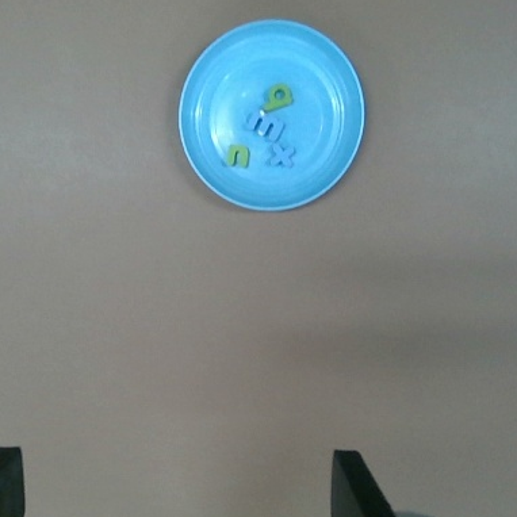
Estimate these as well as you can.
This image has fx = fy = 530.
In the real world, how wide is the blue plate in cm? Round it. Number only. Answer: 20
